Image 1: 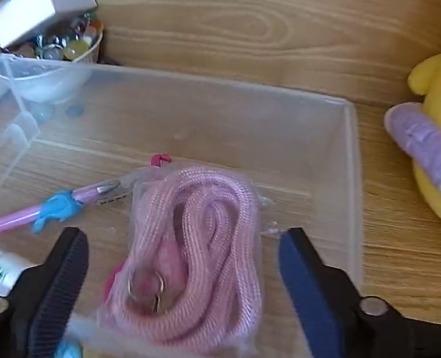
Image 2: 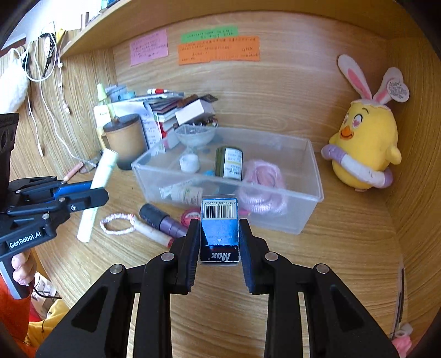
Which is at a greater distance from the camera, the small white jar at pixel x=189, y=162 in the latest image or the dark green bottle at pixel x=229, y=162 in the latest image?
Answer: The small white jar is the farther one.
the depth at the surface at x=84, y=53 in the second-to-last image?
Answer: The camera is 10.6 inches from the surface at x=84, y=53 in the second-to-last image.
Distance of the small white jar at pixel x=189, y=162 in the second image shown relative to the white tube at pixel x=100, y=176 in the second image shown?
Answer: I'd say 7.5 inches.
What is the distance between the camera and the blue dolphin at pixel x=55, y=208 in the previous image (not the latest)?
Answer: Close to 8.7 inches.
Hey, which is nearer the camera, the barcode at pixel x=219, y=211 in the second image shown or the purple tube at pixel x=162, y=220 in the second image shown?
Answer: I'd say the barcode.
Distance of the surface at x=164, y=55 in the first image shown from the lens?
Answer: Roughly 13.0 inches.
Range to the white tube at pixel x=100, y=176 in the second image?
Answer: About 5.5 inches.
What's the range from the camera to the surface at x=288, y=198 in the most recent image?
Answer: 6.9 inches or so.
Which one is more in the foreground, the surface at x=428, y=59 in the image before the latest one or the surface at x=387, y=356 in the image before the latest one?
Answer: Pretty sure it's the surface at x=387, y=356 in the image before the latest one.
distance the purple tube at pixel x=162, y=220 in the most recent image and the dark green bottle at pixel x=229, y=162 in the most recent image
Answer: ~4.8 inches
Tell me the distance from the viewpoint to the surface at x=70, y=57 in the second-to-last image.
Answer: Its depth is about 10.5 inches.
